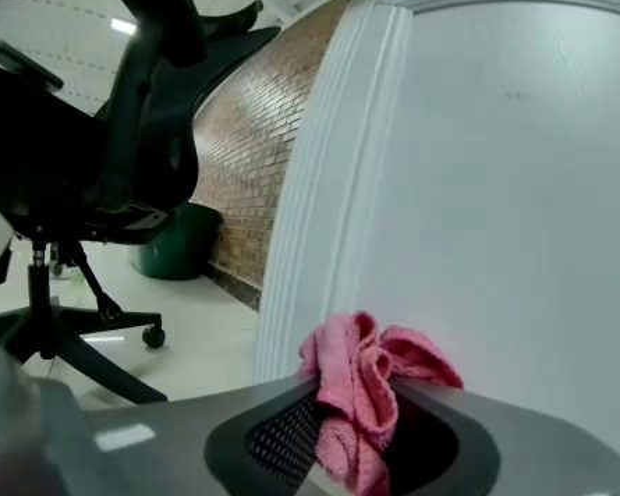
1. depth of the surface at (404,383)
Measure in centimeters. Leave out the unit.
7.4
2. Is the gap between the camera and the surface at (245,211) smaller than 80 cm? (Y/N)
N
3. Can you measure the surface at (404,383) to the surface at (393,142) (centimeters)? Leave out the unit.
13.8
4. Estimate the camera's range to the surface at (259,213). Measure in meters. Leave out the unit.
1.200
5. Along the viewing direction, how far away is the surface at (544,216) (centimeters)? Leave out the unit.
5.9
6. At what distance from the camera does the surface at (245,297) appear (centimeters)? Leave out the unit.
118.6
